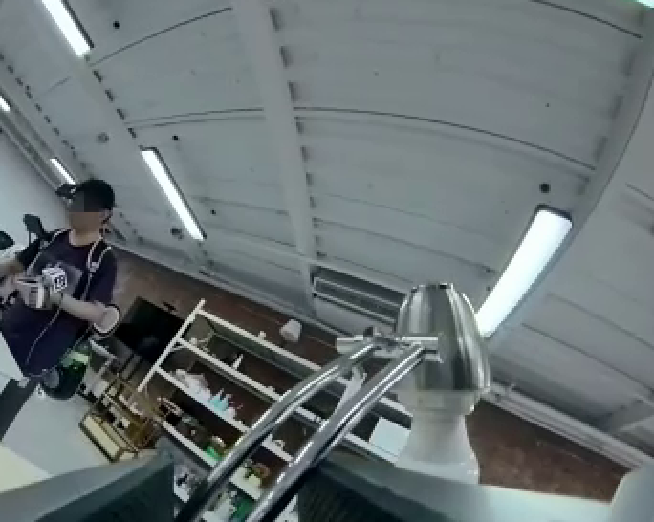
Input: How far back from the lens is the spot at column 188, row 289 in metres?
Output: 4.30m
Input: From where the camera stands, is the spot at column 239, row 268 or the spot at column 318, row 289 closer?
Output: the spot at column 318, row 289
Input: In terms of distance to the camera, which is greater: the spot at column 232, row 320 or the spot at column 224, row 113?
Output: the spot at column 232, row 320
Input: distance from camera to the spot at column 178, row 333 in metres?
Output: 2.99m
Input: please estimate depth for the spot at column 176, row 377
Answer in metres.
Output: 2.88m
